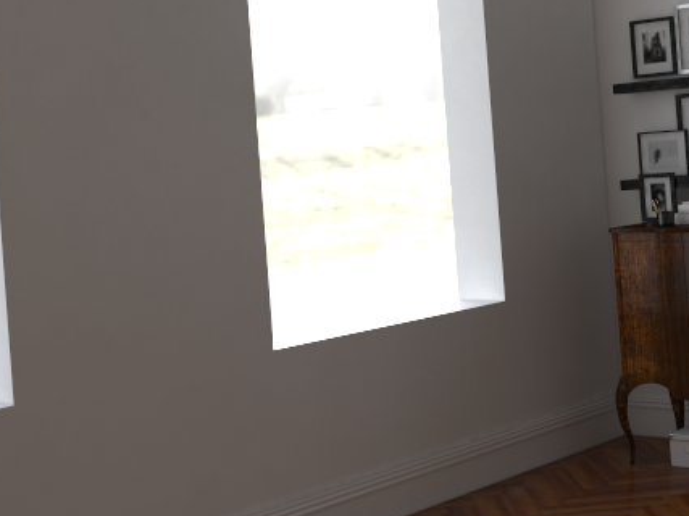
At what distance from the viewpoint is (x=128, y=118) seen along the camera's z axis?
5.52 m

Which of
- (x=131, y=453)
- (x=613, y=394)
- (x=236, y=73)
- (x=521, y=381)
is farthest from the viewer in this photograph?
(x=613, y=394)

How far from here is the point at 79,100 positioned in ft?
17.6

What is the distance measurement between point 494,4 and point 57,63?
8.97 ft

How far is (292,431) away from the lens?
6.16 m

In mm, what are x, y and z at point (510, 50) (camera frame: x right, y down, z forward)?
(860, -1073, 7325)

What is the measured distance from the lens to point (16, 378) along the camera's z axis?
516 cm

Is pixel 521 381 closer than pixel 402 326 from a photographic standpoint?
No

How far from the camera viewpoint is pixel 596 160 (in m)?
7.90

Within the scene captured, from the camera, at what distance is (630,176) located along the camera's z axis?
7853 mm

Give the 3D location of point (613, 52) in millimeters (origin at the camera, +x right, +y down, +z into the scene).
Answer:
(1496, -1141, 7832)

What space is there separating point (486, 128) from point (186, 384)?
232cm

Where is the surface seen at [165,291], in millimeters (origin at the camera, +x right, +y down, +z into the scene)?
(-699, 126, 5655)

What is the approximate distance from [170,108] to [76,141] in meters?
0.47

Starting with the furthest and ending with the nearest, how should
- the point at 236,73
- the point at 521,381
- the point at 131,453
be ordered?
the point at 521,381, the point at 236,73, the point at 131,453

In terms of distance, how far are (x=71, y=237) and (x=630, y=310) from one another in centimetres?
310

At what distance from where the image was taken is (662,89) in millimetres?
7461

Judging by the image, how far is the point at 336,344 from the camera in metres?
6.36

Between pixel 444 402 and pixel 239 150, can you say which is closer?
pixel 239 150

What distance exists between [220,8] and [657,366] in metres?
2.89

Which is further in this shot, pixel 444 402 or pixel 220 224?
pixel 444 402

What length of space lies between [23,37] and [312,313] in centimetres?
1421

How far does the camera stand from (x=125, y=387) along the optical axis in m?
5.51
